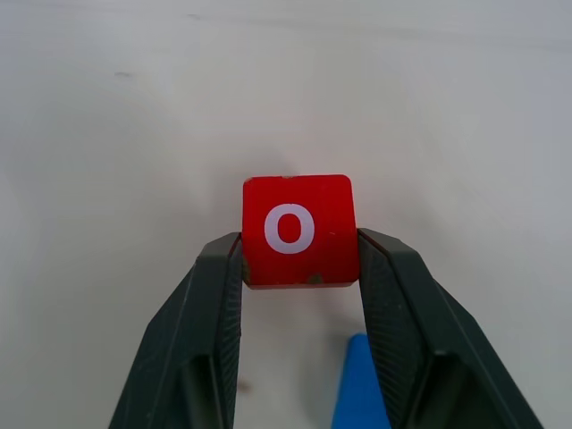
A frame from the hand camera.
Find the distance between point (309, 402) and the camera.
10.3 centimetres
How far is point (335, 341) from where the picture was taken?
10.9 centimetres
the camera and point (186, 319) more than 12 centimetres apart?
no
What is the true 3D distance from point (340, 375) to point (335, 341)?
1.0 centimetres
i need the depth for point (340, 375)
10.5 centimetres
